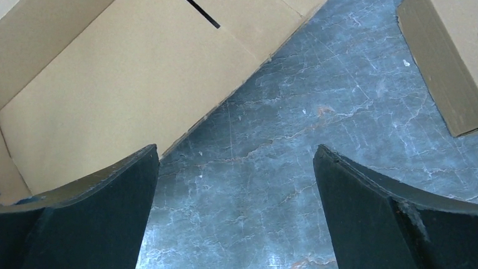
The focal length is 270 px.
If a grasp were aimed at the exact centre of this view, on which side of the cardboard at pixel 451,11 would the gripper close, left or right?
left

Is the cardboard at pixel 451,11 less or more of a hazard to an arm working on the left side of the view than to one on the right?
less

To drag the box at pixel 91,77 toward the centre of the photo, which way should it be pulled, right or left?
right

